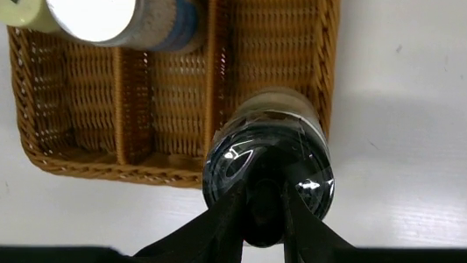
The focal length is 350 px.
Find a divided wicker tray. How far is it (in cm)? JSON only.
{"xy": [169, 103], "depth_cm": 36.2}
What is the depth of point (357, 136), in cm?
35.7
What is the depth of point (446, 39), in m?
0.330
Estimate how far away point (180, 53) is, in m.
0.326
